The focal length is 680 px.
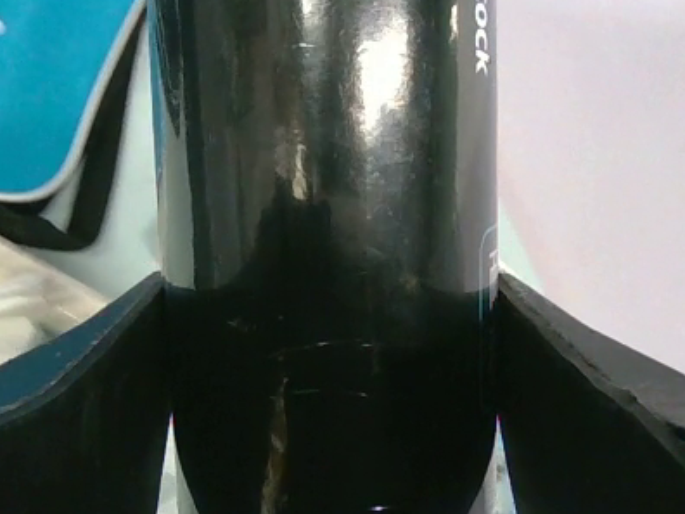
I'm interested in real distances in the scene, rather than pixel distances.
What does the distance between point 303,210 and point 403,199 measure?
16 mm

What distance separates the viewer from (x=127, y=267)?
36.7 cm

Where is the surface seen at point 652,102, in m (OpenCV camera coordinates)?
(0.269, -0.134, 0.577)

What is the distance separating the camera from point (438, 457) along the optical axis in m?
0.115

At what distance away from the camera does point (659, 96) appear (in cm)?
57.3

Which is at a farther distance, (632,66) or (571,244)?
(571,244)

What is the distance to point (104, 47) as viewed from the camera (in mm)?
370

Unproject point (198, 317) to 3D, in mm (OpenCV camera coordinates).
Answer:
(-24, 10, 112)

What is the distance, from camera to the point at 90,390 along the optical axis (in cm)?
9.2

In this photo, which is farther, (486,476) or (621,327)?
(621,327)

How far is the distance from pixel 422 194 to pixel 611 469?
0.047 meters

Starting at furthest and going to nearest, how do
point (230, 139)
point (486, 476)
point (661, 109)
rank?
point (661, 109) > point (486, 476) > point (230, 139)

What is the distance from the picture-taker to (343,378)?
10.6 centimetres

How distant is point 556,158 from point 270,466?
589 mm

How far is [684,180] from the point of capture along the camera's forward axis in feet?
1.908

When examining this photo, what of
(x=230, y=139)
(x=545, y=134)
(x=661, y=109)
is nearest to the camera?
(x=230, y=139)

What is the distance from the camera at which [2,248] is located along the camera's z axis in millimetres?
300

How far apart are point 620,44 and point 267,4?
56.5cm

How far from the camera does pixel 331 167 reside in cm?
10.0

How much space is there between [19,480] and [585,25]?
622 mm

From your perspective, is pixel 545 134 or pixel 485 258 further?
pixel 545 134

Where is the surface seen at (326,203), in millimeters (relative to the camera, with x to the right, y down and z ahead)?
(-2, -8, 101)

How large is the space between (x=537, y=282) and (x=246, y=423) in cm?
60.6
